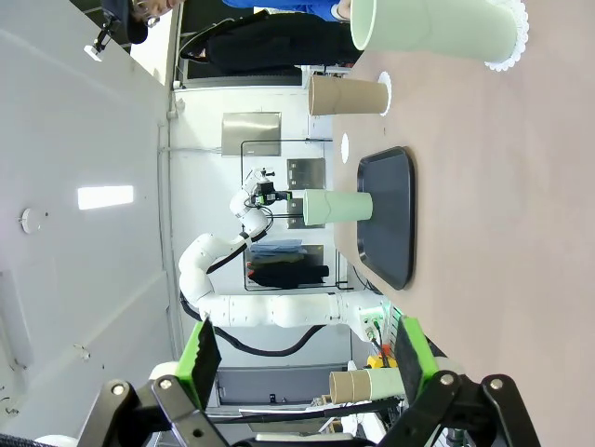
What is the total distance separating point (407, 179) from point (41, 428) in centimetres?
224.8

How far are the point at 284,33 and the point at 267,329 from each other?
3.65 m

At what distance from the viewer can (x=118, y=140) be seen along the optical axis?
275.0cm

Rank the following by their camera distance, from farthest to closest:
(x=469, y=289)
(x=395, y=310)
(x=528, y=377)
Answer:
(x=395, y=310) → (x=469, y=289) → (x=528, y=377)

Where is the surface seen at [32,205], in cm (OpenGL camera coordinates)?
(-160.9, 16.3, -154.7)

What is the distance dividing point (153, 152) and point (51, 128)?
2.06 meters

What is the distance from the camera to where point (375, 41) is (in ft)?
0.84

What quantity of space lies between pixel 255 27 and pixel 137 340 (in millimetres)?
3033

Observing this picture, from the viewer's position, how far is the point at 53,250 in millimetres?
1772

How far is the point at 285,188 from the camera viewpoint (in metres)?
4.42

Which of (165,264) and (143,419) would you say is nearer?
(143,419)

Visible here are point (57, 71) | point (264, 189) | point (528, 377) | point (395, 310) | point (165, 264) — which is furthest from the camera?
point (165, 264)

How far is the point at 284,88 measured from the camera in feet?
14.27

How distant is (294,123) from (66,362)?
3813mm

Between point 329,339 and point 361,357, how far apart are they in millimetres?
633

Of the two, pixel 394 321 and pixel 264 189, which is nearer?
pixel 394 321

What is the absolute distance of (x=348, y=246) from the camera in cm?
104.1

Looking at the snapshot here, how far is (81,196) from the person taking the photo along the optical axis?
2.15m

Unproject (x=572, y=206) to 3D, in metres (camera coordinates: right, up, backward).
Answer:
(0.224, 0.022, -0.216)

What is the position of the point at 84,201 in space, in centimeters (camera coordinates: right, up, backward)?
(-166.6, 23.7, -219.9)

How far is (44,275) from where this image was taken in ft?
5.41

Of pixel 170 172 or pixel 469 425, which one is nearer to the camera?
pixel 469 425

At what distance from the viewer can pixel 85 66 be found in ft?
6.46
